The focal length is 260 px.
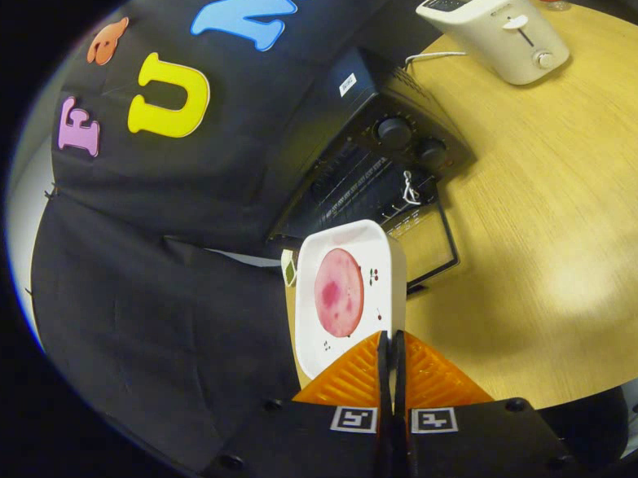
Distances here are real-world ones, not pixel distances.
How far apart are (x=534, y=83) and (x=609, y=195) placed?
0.239m

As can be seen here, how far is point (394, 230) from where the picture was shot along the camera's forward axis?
0.428 metres

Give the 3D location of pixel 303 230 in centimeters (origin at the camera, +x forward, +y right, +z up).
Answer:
(48.3, -2.9, 1.7)

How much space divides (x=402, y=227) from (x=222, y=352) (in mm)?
699

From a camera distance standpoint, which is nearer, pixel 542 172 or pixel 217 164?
pixel 542 172

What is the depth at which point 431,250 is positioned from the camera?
346 millimetres

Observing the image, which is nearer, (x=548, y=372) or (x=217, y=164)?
(x=548, y=372)

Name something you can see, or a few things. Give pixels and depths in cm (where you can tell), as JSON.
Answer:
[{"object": "white square plate", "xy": [321, 341]}, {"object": "black toaster oven", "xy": [393, 133], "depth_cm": 23.8}, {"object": "white pop-up toaster", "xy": [503, 31]}, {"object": "wooden table", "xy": [605, 198], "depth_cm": 13.3}]

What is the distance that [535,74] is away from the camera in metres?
0.184

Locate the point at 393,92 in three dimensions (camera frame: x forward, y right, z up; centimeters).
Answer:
(22.1, 6.4, 17.2)

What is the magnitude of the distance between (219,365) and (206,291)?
0.275 metres

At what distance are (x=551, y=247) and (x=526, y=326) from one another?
9.9 cm

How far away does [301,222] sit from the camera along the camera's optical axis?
493mm

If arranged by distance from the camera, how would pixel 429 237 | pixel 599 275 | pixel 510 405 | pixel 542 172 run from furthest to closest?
pixel 429 237 → pixel 542 172 → pixel 599 275 → pixel 510 405

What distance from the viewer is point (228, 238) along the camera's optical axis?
44.34 inches

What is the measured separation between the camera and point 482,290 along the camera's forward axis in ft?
0.835

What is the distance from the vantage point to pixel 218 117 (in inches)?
26.47

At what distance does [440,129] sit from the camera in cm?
24.7
